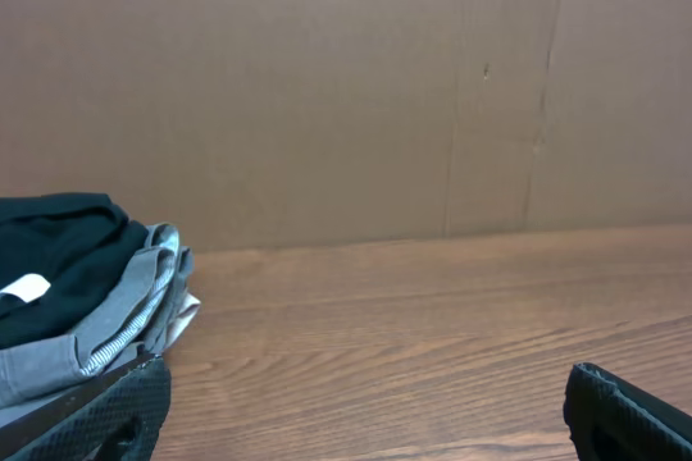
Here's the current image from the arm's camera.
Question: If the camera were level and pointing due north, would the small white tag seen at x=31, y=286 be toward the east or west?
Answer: West

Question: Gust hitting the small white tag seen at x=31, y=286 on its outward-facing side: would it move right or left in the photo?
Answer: Right

